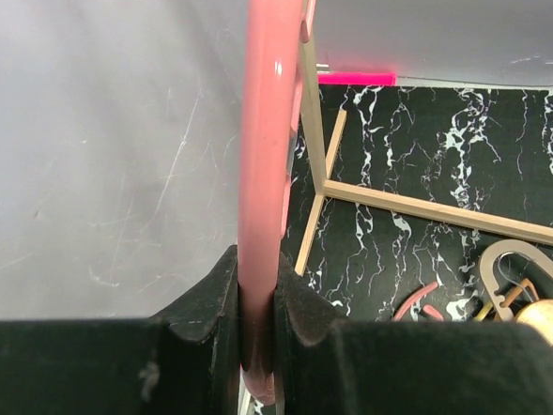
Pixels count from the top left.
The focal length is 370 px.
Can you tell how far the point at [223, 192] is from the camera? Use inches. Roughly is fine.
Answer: About 15 in
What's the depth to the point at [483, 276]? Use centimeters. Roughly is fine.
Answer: About 47 cm
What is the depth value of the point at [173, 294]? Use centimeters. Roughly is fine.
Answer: About 31 cm
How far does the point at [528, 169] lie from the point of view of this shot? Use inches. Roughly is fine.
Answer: About 21 in
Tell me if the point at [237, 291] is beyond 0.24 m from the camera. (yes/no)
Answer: No
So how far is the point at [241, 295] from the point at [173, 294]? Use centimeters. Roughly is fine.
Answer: About 23 cm
